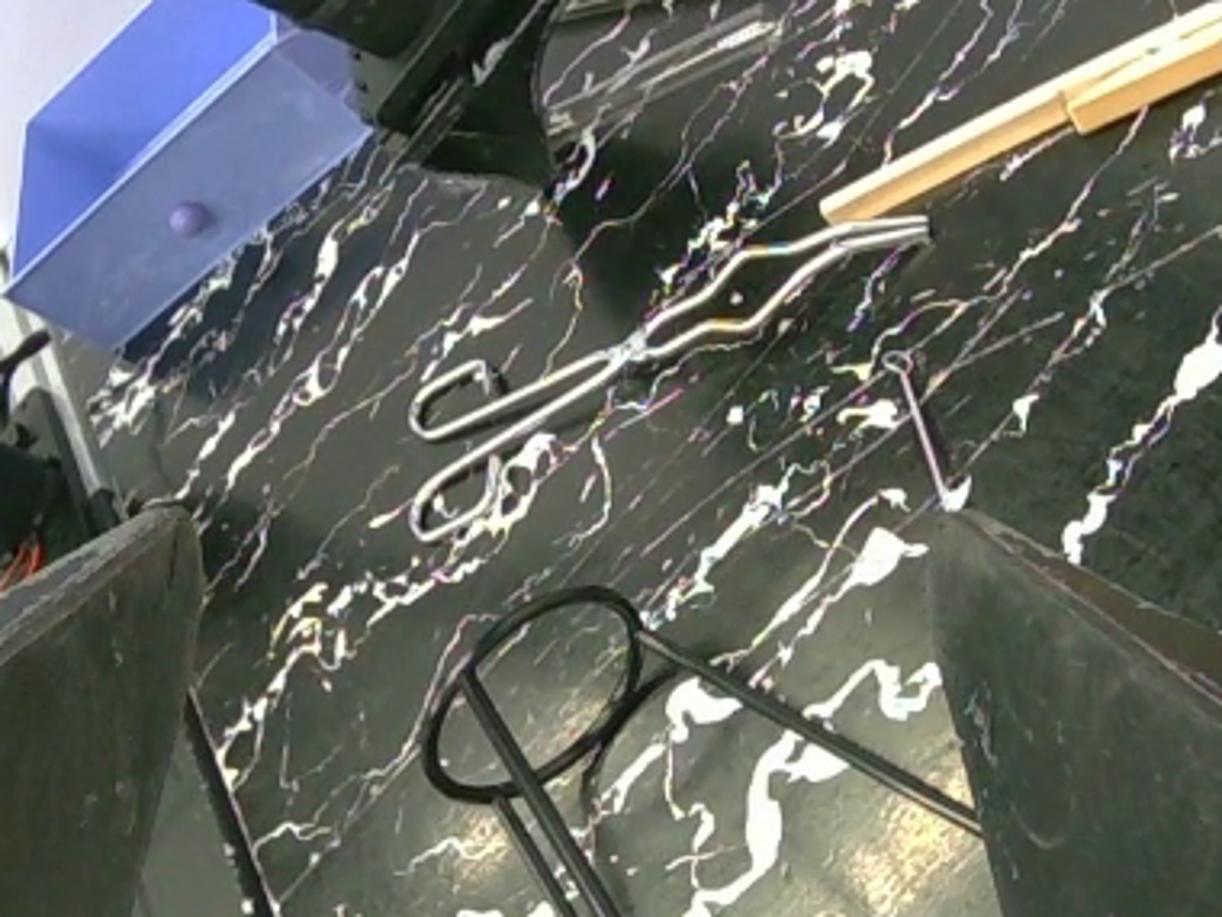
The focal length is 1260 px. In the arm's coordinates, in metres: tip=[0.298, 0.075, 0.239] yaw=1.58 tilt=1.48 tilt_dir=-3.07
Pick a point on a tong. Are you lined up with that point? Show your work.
Tong: pixel (516, 410)
Going straight down, the gripper lands at: (1117, 881)
Gap right in the image ≈ -0.192 m
Gap up in the image ≈ 0.206 m
Image right, in the arm's axes = (cos(yaw), sin(yaw)) = (cos(1.58), sin(1.58)) = (-0.009, 1.000)
Image up, in the arm's axes = (-sin(yaw), cos(yaw)) = (-1.000, -0.009)
Move = gap right · image right + gap up · image up = -0.192 · (-0.009, 1.000) + 0.206 · (-1.000, -0.009) = (-0.204, -0.194) m
Goal = tip + move = (0.298, 0.075) + (-0.204, -0.194) = (0.094, -0.119) m
Length of the move = √((-0.204)² + (-0.194)²) = 0.282 m
Lined up (within 0.02 m)? 0.282 ≥ 0.02, so no
